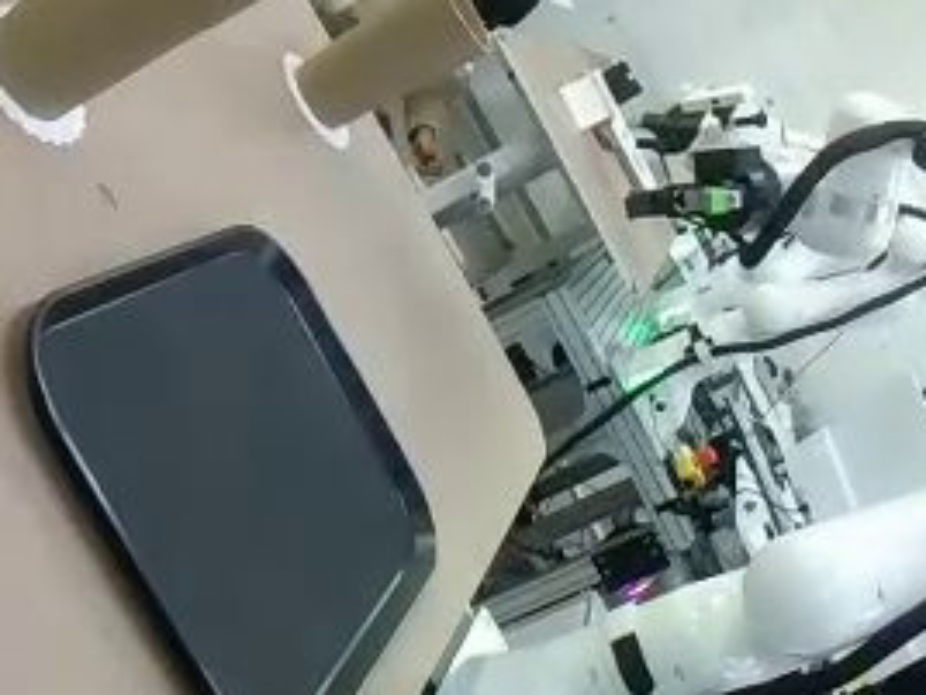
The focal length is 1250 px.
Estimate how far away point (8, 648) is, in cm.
48.0
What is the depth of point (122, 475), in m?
0.587
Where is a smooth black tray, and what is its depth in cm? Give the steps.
Location: (215, 427)
Endpoints: (125, 271), (363, 680)
Size in the image = √((363 - 125)² + (680 - 271)²) = 473 px
Real size ≈ 26.0 cm
Depth = focal length · real size / size in the image = 1250 · 26.0 / 473 = 68.7 cm
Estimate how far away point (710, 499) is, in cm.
262.9
